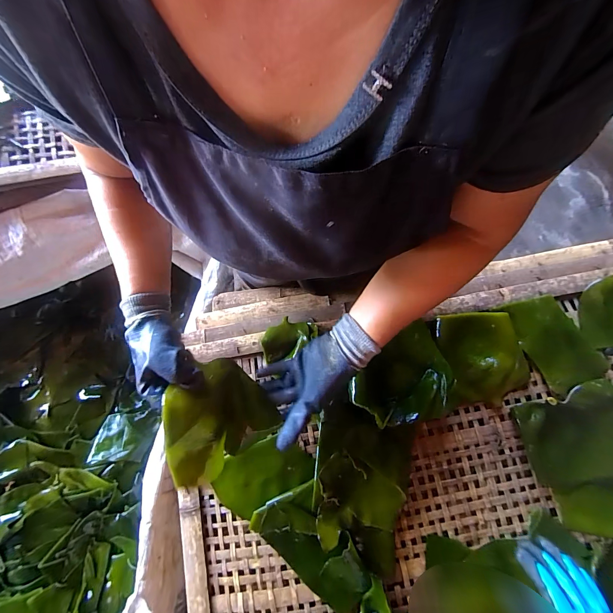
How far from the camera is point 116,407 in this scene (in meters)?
0.926

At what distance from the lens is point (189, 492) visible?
0.542 meters

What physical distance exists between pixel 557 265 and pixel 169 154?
72.4 cm

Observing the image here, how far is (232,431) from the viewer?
0.436 metres

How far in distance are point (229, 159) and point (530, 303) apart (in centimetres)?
60.6

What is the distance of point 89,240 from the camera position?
74.7 centimetres

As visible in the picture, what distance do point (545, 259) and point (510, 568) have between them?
0.552 m

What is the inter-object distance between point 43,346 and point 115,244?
2.413 feet

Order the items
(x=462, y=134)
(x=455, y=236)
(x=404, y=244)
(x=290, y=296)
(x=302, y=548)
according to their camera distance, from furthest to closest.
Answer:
1. (x=290, y=296)
2. (x=302, y=548)
3. (x=455, y=236)
4. (x=404, y=244)
5. (x=462, y=134)

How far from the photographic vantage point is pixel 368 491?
20.10 inches

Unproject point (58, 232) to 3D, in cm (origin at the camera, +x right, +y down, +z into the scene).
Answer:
(-55.9, -16.6, 71.2)

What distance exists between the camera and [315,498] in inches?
19.95

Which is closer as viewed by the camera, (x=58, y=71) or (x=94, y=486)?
(x=58, y=71)

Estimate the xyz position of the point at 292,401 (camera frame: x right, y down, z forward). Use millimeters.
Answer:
(-20, 139, 459)

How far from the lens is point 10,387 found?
86.9cm

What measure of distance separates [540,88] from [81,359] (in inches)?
44.27

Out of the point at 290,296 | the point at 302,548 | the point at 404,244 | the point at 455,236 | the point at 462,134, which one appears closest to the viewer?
the point at 462,134

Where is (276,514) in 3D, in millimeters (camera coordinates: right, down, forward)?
(-48, 332, 503)

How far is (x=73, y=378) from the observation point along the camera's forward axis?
0.909 meters

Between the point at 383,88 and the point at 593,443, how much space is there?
0.679 m

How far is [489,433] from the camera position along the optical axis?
21.56 inches

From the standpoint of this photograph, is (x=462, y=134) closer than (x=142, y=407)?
Yes
